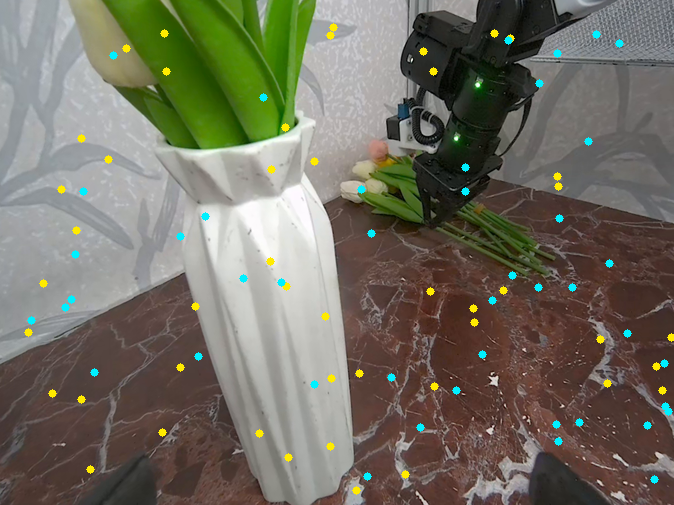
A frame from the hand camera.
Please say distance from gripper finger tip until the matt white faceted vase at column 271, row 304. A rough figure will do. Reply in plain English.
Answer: The distance from the fingertips to the matt white faceted vase at column 271, row 304 is 93 mm.
